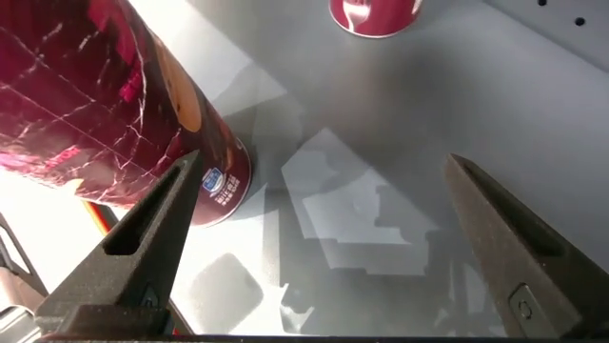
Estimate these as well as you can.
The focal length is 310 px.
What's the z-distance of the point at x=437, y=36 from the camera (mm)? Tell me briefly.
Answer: Relative to the camera, the point at x=437, y=36 sits at a depth of 223 mm.
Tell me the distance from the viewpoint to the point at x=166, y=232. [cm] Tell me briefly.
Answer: Looking through the camera, the point at x=166, y=232 is about 8.9 cm away.
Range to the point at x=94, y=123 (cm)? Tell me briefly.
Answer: From the viewpoint of this photo, the point at x=94, y=123 is 9.0 cm away.
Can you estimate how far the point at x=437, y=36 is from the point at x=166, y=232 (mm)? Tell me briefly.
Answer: Measured in 3D, the distance from the point at x=166, y=232 to the point at x=437, y=36 is 223 mm.
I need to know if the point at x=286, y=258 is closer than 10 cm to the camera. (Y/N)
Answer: N
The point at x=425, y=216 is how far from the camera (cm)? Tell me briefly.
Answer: The estimated depth of the point at x=425, y=216 from the camera is 18.4 cm.
